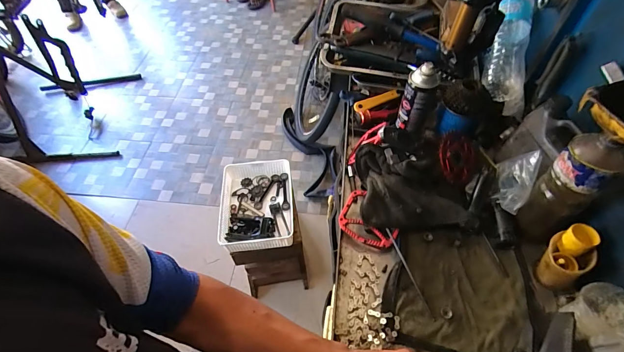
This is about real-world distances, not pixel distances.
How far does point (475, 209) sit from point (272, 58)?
6.902ft

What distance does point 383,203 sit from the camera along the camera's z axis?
616 millimetres

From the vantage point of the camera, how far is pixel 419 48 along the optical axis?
2.686 feet

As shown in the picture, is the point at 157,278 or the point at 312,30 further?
the point at 312,30

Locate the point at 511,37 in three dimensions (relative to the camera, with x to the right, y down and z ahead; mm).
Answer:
(489, -337, 786)

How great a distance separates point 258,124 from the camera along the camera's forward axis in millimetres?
2032

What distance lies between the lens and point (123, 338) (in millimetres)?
250

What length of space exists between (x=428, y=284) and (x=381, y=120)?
1.243 ft

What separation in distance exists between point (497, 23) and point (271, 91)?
1869 millimetres

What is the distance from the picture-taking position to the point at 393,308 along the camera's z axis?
554 mm

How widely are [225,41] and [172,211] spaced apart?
59.40 inches

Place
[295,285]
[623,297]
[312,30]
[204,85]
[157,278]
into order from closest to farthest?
[157,278] < [623,297] < [295,285] < [204,85] < [312,30]

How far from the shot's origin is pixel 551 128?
56.8 centimetres

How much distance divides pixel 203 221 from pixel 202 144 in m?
0.582

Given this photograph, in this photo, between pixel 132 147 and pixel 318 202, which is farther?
pixel 132 147

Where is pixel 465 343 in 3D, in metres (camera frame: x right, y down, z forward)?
(0.249, 0.271, 0.523)

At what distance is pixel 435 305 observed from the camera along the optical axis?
55.8 centimetres

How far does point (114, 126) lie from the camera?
2.032m

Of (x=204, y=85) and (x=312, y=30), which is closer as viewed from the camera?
(x=204, y=85)

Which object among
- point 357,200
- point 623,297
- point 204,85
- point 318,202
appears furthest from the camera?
point 204,85

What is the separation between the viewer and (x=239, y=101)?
2152mm

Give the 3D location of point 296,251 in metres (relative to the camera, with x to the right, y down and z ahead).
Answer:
(-0.060, 0.284, 1.217)

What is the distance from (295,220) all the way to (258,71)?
4.892 ft
